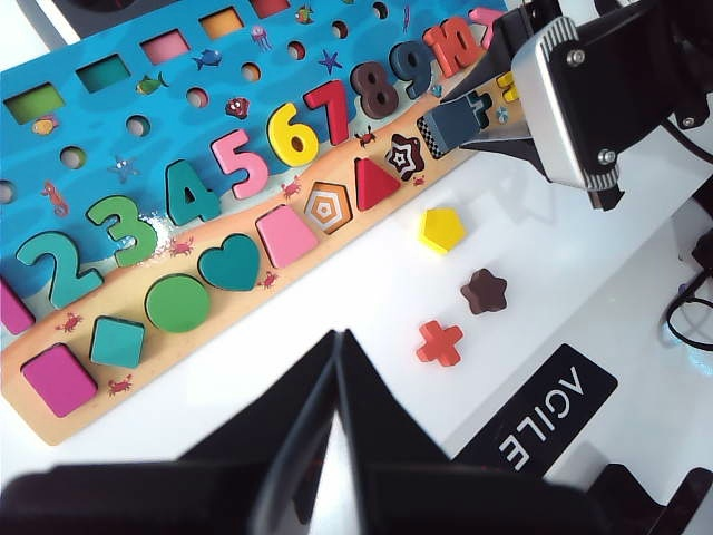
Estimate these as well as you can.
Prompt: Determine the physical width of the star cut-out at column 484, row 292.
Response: Probably around 3 cm.

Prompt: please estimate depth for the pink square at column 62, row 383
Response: Around 27 cm.

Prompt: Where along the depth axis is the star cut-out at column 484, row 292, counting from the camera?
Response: I'd say 37 cm.

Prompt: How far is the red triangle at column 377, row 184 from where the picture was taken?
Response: It's roughly 36 cm from the lens.

